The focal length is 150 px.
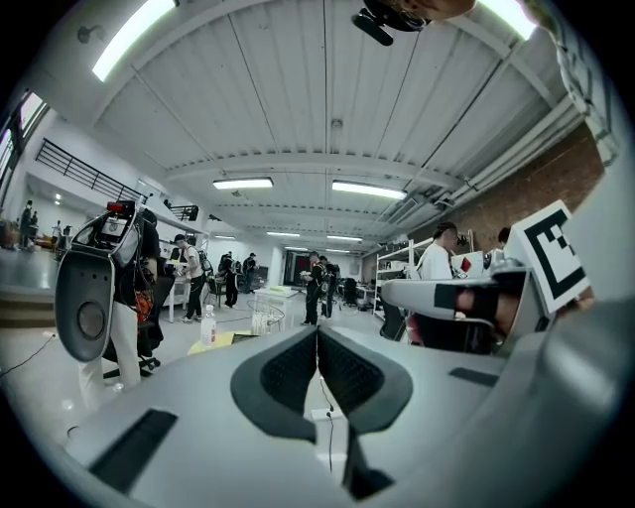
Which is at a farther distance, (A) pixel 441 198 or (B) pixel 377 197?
(B) pixel 377 197

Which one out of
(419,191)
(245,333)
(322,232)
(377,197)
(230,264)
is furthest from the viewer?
(322,232)

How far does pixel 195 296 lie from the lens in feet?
7.124

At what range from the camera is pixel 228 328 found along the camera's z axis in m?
2.318

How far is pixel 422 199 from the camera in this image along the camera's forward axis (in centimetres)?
257.6

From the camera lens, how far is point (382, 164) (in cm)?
198.8

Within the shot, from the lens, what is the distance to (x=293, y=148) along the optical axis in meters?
1.969

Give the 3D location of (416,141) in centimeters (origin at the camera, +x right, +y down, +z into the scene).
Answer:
(132.1, -151.5, 151.3)

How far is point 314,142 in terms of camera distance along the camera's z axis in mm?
1840

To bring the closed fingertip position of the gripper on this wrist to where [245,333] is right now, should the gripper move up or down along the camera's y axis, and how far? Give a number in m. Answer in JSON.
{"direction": "down", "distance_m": 0.443}

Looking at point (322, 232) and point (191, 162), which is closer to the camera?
point (191, 162)

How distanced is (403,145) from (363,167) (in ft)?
2.149

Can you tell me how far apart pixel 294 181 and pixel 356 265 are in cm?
383.9

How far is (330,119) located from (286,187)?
184.5cm

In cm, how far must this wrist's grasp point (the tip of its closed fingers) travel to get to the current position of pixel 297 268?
545.9

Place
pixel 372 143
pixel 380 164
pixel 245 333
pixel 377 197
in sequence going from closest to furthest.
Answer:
pixel 245 333
pixel 372 143
pixel 380 164
pixel 377 197

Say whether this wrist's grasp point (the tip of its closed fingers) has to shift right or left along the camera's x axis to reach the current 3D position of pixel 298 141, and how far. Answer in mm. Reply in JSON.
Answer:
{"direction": "left", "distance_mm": 290}

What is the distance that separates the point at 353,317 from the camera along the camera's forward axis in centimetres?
425.2

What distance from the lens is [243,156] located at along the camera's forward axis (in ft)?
6.883

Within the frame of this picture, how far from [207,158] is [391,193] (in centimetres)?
331.0

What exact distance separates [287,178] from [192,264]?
92.45 inches

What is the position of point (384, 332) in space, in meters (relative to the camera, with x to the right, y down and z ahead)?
(0.937, 1.118, 1.865)

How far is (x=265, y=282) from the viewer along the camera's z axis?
4.864 meters

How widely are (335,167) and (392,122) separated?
3.259ft

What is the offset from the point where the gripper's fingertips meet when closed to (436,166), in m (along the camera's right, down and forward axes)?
(1.895, -1.469, 1.725)

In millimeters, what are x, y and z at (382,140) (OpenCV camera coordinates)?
(873, -1538, 1647)

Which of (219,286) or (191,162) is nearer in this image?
(191,162)
